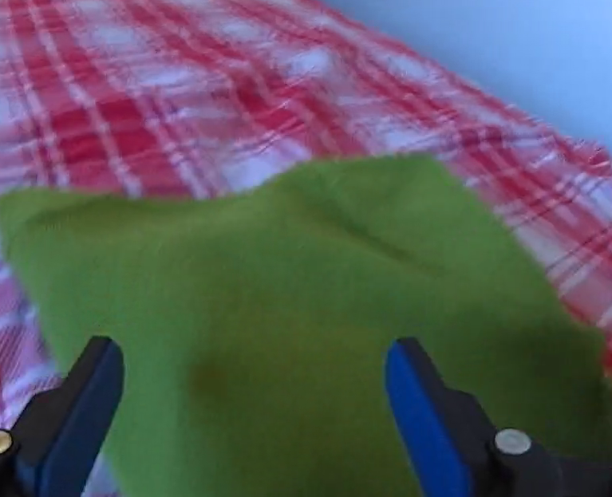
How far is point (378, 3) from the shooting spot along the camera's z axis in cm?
163.6

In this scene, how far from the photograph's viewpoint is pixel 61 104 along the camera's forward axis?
0.360 meters

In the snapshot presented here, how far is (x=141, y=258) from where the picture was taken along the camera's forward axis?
178mm

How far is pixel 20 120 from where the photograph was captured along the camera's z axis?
1.083 feet

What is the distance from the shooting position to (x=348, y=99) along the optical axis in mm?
464

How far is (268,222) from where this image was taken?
0.661 ft

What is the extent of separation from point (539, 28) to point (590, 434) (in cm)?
137.9

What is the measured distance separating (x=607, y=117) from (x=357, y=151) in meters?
1.126

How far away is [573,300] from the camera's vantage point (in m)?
0.290

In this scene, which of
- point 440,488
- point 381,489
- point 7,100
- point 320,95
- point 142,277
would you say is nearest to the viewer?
point 440,488

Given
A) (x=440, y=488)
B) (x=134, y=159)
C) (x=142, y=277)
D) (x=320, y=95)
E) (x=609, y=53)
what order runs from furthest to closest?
(x=609, y=53)
(x=320, y=95)
(x=134, y=159)
(x=142, y=277)
(x=440, y=488)

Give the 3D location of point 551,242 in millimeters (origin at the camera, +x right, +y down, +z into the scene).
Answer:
(192, -2, 345)

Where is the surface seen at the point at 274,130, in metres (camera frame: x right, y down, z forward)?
(-0.024, -0.095, 0.385)

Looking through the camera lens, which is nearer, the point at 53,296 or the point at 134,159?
the point at 53,296

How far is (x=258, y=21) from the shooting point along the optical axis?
63.0 centimetres

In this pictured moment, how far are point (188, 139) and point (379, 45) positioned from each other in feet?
1.373

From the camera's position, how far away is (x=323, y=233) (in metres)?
0.204

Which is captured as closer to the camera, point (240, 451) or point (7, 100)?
point (240, 451)

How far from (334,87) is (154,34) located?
0.238 metres

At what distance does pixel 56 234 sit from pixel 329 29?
0.576 metres

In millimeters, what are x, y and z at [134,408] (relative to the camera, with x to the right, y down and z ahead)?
(-53, 52, 142)

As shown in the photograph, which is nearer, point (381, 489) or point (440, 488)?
point (440, 488)

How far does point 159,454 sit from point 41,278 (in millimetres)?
98
